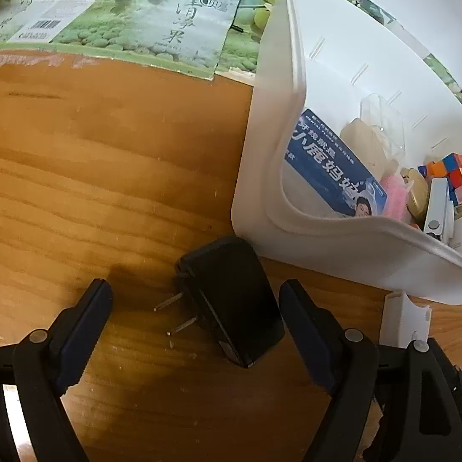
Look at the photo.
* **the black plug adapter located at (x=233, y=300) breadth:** 3.4 cm
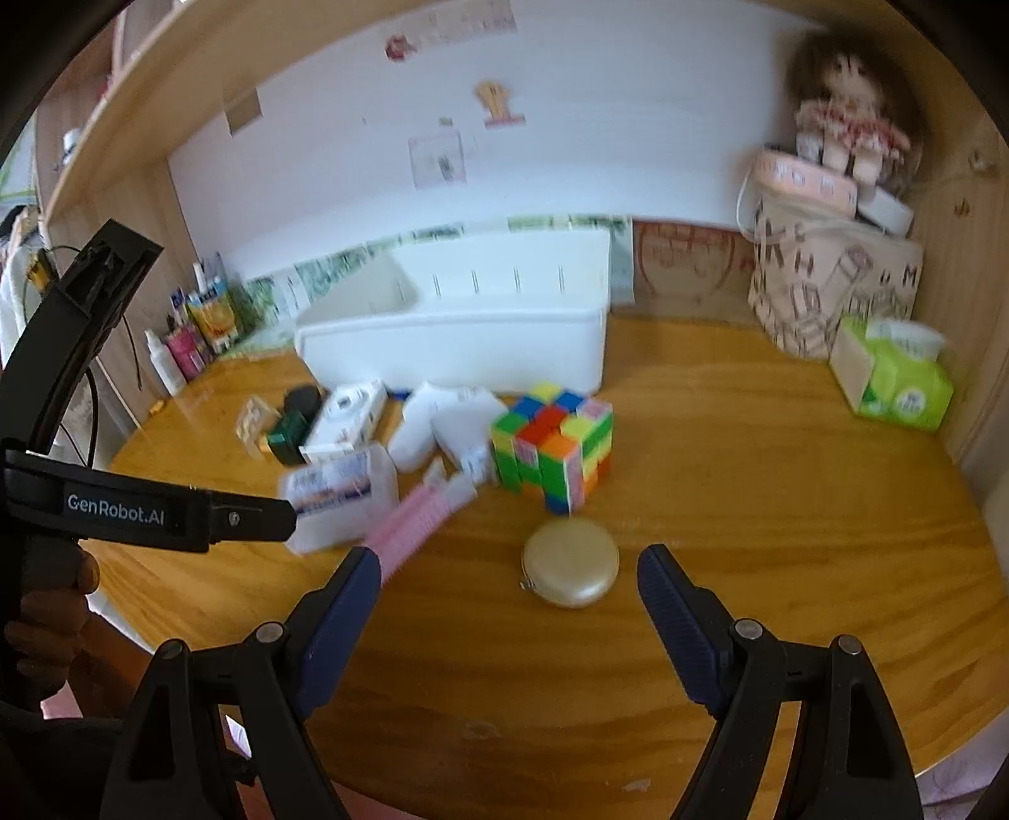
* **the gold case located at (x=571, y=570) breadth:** 5.3 cm
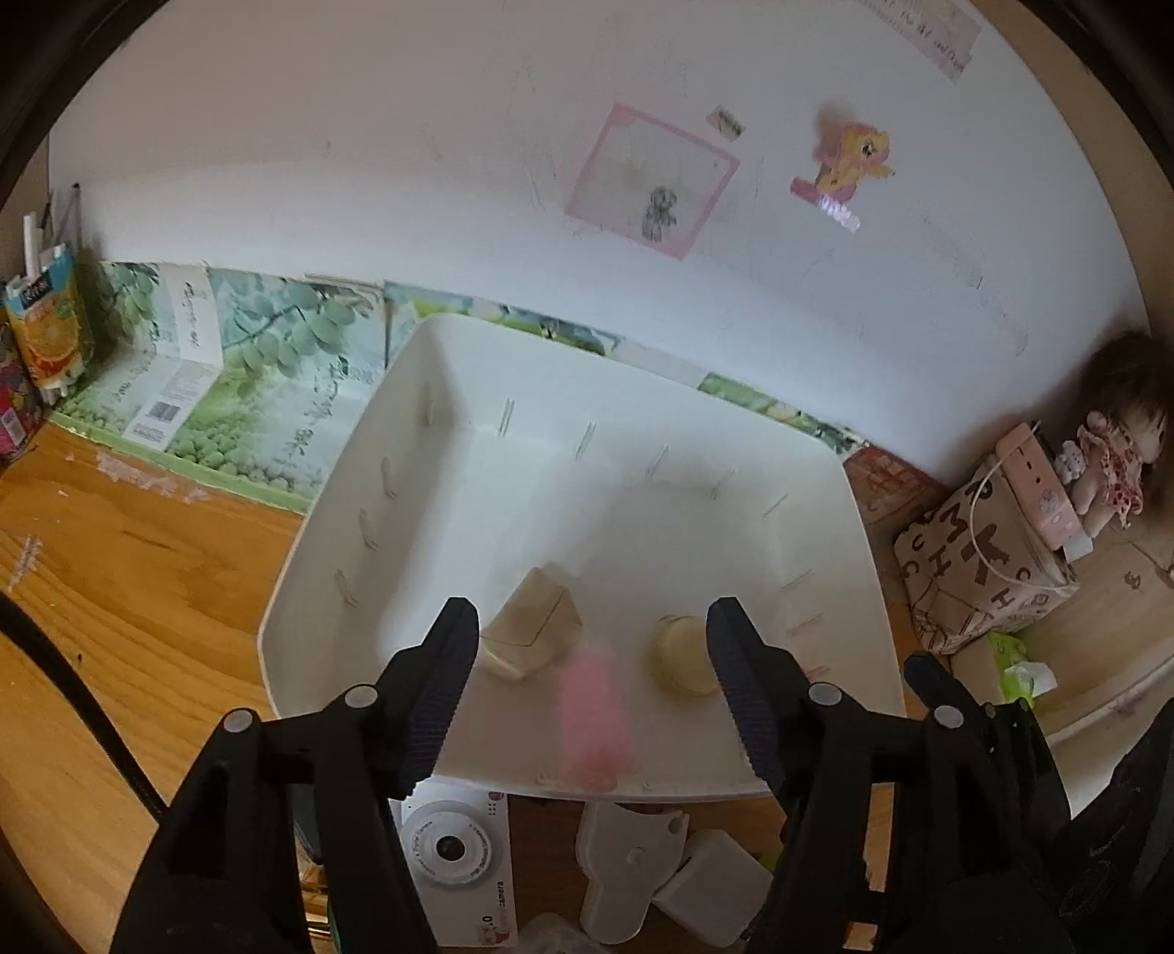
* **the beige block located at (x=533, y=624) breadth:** 4.0 cm
